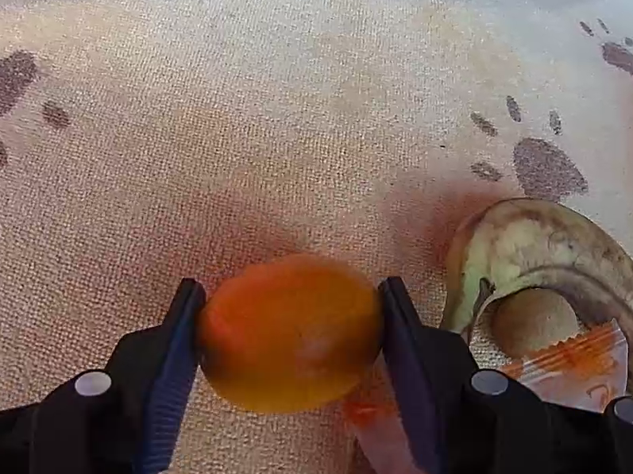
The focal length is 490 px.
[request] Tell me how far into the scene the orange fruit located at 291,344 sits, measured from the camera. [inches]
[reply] 3.9
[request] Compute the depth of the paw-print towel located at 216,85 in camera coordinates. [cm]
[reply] 18.2
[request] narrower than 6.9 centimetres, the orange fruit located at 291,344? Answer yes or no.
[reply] yes
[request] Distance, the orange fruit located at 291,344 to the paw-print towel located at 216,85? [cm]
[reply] 11.2
